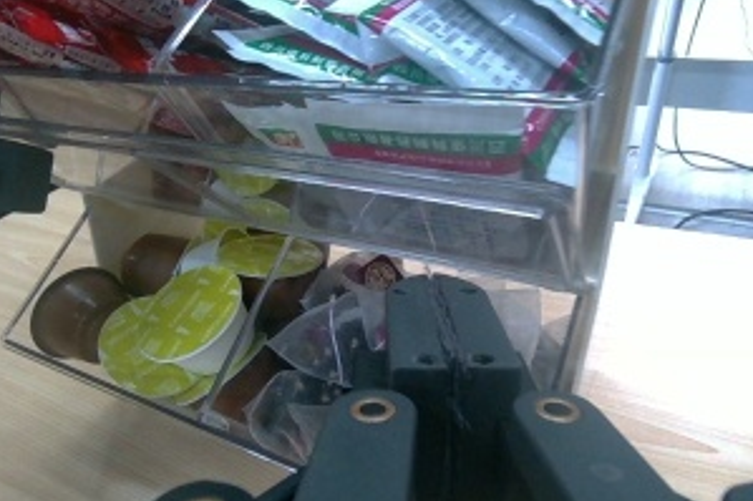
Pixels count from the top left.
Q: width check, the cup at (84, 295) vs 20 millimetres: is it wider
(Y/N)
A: Y
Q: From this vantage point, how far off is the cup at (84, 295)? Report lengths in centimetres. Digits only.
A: 27.9
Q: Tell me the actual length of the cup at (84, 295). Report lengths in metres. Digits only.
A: 0.050
